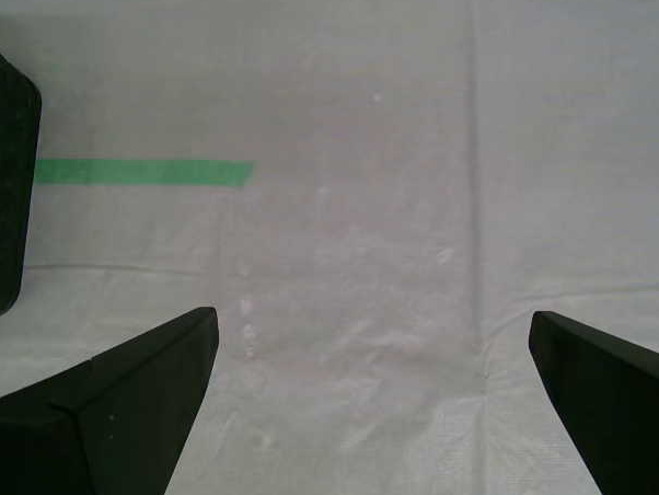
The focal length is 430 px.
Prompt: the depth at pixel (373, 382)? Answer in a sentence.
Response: That's 0.290 m.

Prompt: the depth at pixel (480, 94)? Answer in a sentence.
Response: That's 0.317 m.

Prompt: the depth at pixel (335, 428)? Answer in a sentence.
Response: That's 0.286 m.

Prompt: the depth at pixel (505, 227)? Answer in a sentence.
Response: That's 0.304 m.

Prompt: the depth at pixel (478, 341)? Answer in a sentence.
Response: That's 0.294 m.

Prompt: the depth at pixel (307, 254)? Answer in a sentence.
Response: That's 0.302 m.

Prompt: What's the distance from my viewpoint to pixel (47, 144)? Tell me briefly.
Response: 0.311 m.

